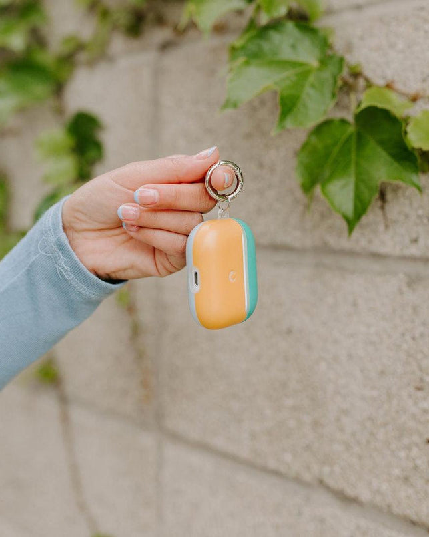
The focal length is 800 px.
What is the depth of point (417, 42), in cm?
52.8
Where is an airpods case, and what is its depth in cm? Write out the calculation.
Position in the image: (221, 272)
Opposite edges: (221, 219), (221, 327)
Size in pixels = 327 - 219 = 108 px
Real size ≈ 6.3 cm
Depth = focal length × real size / size in pixels = 800 × 6.3 / 108 = 46.7 cm
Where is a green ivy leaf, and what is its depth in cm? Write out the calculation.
Position in the image: (355, 161)
Opposite edges: (301, 185), (405, 141)
Size in pixels = √((405 - 301)² + (185 - 141)²) = 113 px
Real size ≈ 7.5 cm
Depth = focal length × real size / size in pixels = 800 × 7.5 / 113 = 53.1 cm
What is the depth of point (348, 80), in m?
0.554
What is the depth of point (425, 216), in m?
0.535
